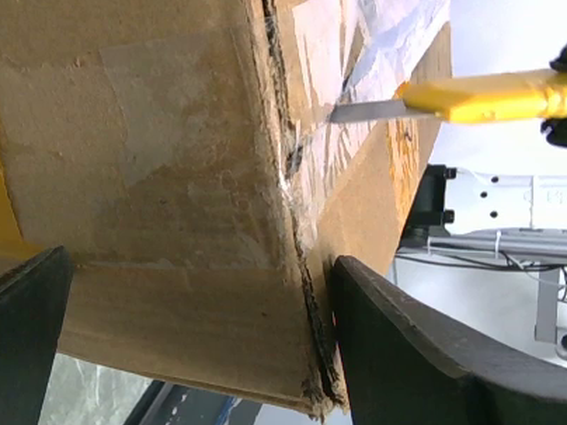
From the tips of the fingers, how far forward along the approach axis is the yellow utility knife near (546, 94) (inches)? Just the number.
0.9
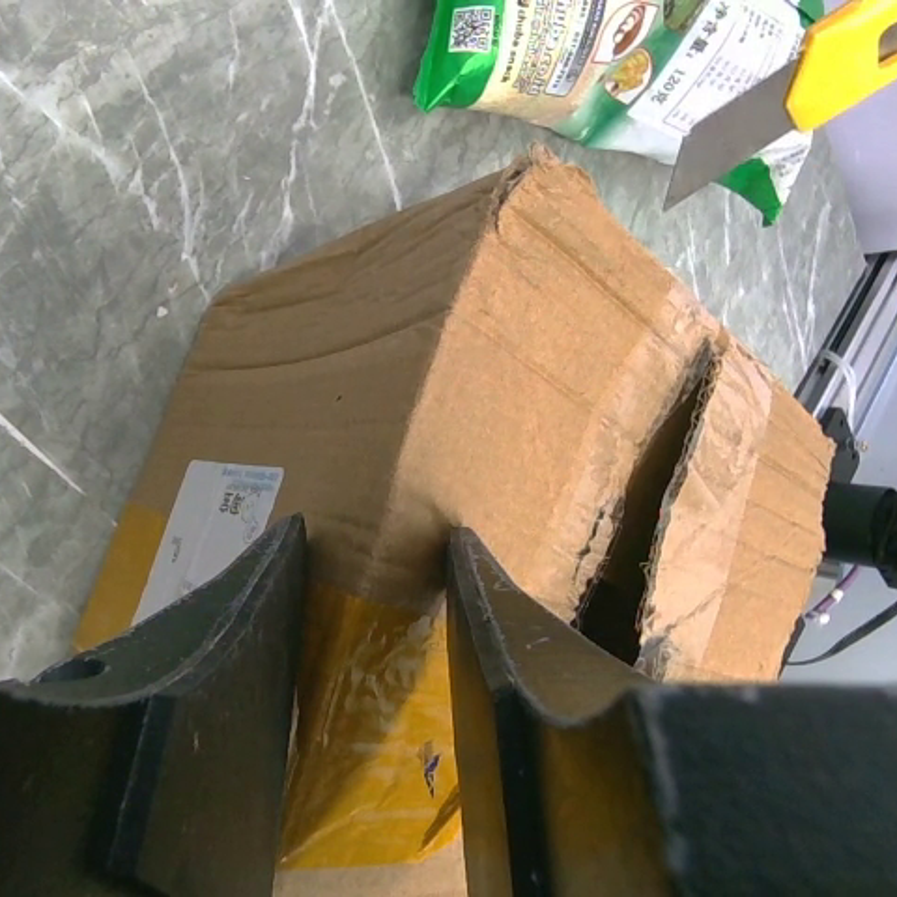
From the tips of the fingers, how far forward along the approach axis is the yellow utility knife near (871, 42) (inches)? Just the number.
3.0
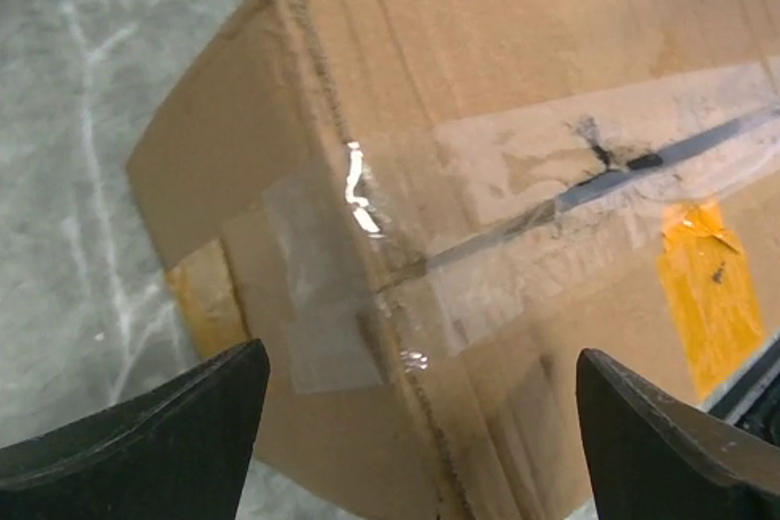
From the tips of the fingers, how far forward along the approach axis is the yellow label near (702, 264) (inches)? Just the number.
2.2
